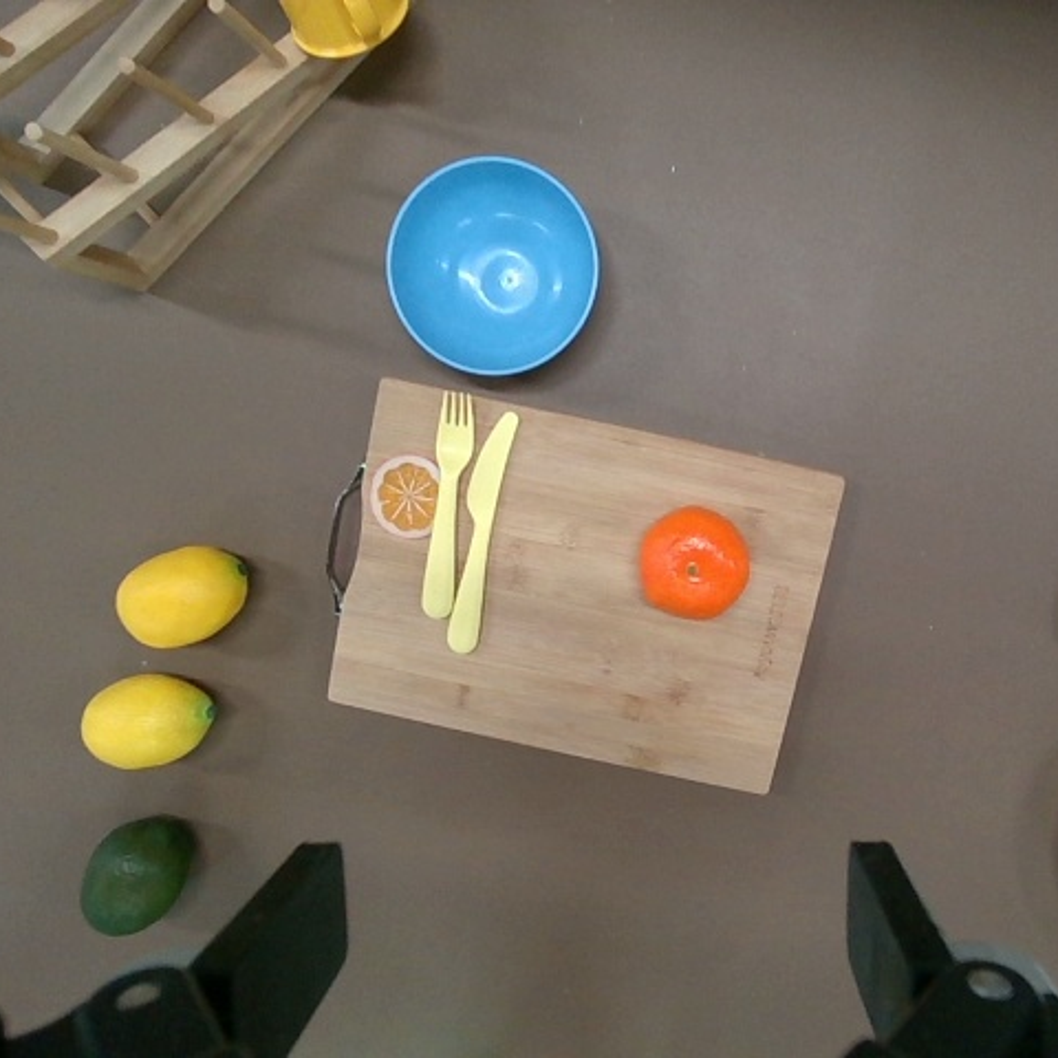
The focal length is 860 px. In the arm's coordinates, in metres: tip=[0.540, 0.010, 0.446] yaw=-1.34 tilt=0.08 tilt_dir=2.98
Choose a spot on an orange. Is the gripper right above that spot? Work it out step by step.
Orange: at (693, 549)
Going straight down, the gripper lands at: (656, 534)
Offset right in the picture ≈ 0.024 m
Offset up in the picture ≈ -0.009 m
Picture right, in the arm's axes = (cos(yaw), sin(yaw)) = (cos(-1.34), sin(-1.34)) = (0.229, -0.973)
Picture up, in the arm's axes = (-sin(yaw), cos(yaw)) = (0.973, 0.229)
Move = offset right · picture right + offset up · picture up = 0.024 · (0.229, -0.973) + (-0.009) · (0.973, 0.229) = (-0.003, -0.025) m
Goal = tip + move = (0.540, 0.010) + (-0.003, -0.025) = (0.537, -0.015) m
Length of the move = √((-0.003)² + (-0.025)²) = 0.025 m
Lined up (within 0.02 m)? 0.025 ≥ 0.02, so no
